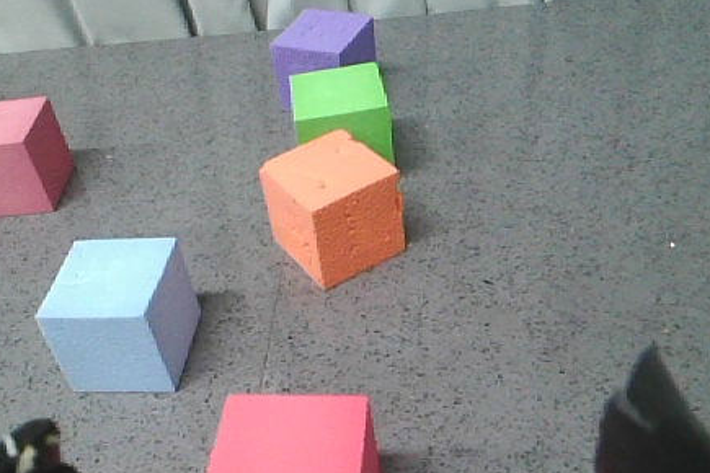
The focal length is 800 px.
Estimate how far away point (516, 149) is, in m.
0.56
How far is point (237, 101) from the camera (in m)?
0.66
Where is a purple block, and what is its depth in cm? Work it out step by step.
Position in the image: (323, 38)
Edges: (276, 71), (371, 17)
Size in the image = sqrt((371 - 276)^2 + (71 - 17)^2) = 109 px
Actual size: about 8.2 cm
Depth = focal length * actual size / size in the image = 800 * 8.2 / 109 = 60.2 cm
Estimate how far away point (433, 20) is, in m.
0.72
